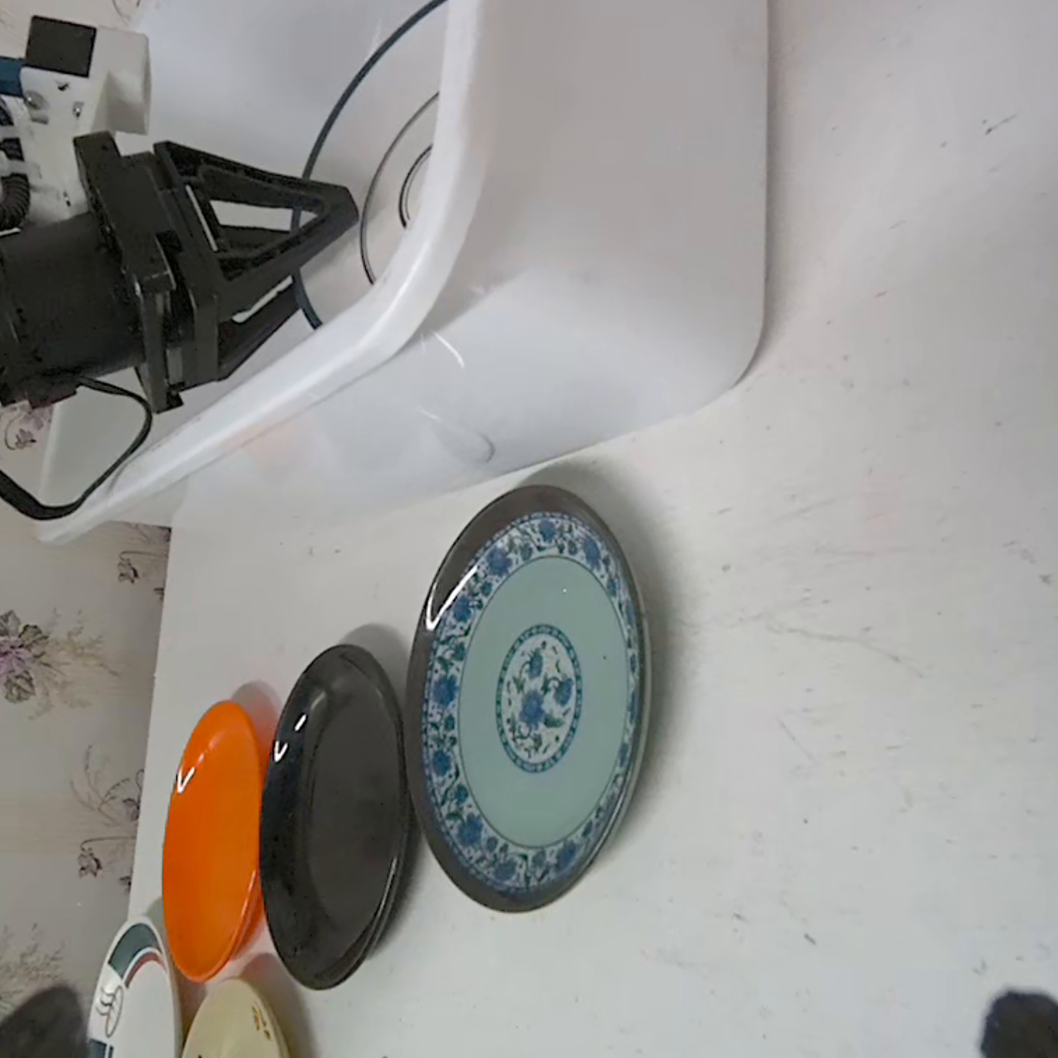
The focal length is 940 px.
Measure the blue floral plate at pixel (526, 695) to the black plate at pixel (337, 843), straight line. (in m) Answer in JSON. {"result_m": 0.154}
